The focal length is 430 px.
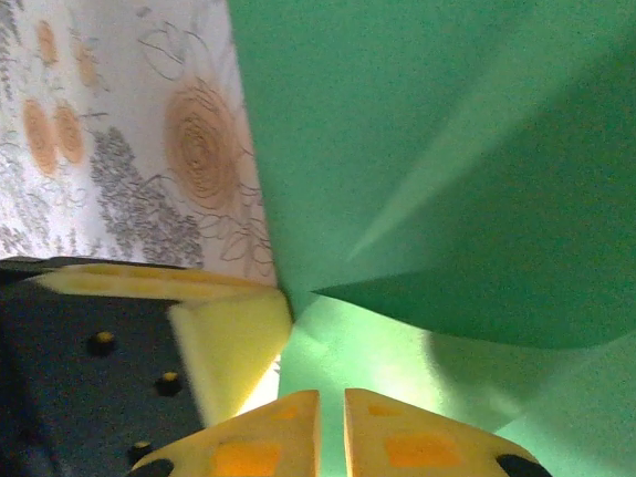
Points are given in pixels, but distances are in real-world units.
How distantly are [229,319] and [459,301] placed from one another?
55mm

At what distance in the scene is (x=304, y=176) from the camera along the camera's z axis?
0.11m

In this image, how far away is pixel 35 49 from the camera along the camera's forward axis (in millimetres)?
207

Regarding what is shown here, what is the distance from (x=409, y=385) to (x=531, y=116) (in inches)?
2.71

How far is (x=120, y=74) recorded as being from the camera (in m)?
0.16

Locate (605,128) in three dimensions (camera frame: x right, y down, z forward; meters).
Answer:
(0.046, -0.018, 0.068)

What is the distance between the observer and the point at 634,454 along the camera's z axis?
0.08 metres

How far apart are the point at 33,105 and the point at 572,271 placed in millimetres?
258

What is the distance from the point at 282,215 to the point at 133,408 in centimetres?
6.1

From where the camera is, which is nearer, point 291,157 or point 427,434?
point 427,434

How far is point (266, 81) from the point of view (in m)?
0.11

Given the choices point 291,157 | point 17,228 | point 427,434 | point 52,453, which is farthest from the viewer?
point 17,228

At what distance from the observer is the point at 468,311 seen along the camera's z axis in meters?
0.09

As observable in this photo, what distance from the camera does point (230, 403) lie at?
0.10m

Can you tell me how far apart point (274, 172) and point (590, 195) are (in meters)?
0.08

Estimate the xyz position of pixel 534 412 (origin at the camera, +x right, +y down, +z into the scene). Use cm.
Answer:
(4.5, 3.6, 8.8)

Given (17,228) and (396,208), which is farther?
(17,228)

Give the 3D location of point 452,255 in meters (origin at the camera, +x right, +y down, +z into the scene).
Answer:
(0.029, 0.004, 0.091)

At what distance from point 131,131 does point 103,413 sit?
11.1 cm

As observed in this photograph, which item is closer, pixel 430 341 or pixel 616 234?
pixel 616 234

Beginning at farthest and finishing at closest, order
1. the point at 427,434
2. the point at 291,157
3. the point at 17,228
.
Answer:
1. the point at 17,228
2. the point at 291,157
3. the point at 427,434

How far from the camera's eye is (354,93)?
9.7cm

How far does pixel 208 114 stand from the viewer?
5.26 inches
